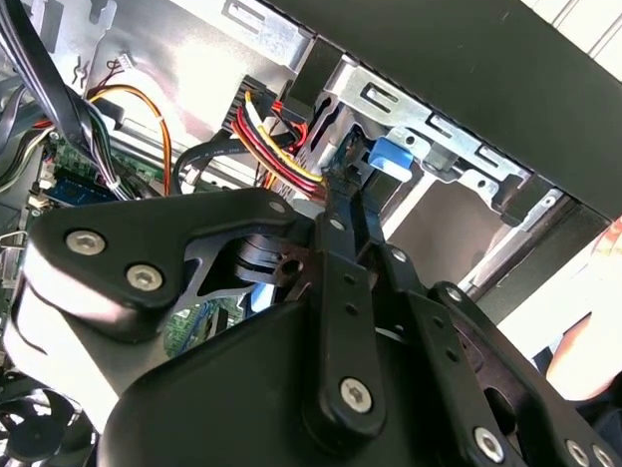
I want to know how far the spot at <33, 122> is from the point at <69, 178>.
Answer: 56 mm
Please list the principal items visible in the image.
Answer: Black gripper, coloured cables, metal case frame, blue tab, green circuit board, part of a hand
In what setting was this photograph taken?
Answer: Inside an open computer case
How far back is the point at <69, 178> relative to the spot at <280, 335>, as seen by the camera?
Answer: 213 mm
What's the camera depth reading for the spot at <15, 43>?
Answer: 145 mm
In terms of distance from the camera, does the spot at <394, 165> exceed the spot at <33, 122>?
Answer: No
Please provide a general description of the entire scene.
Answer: A black mechanical gripper with silver screws reaches into an open metal computer case, with its tips near a blue tab. Bundles of multicoloured cables and parts of a green circuit board are visible on the left. Part of a person's hand appears at the right edge of the image.
